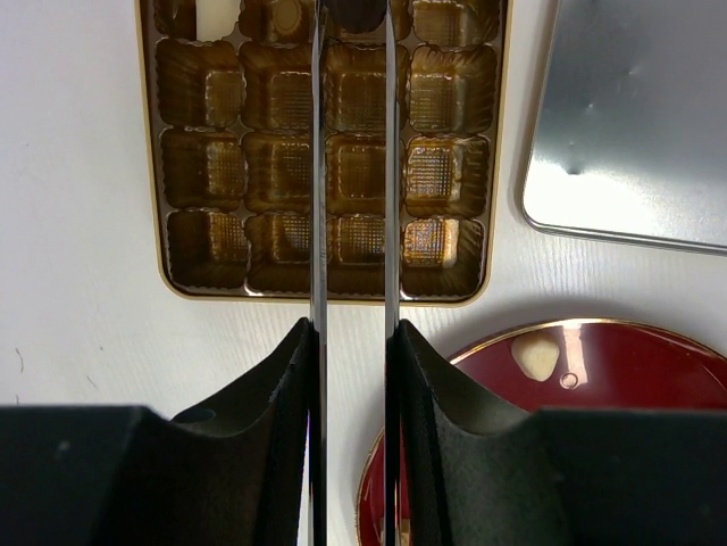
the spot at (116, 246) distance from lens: 0.299m.
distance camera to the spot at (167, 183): 0.237m.
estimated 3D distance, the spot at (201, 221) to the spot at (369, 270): 0.108m.
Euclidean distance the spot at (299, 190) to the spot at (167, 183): 0.076m.
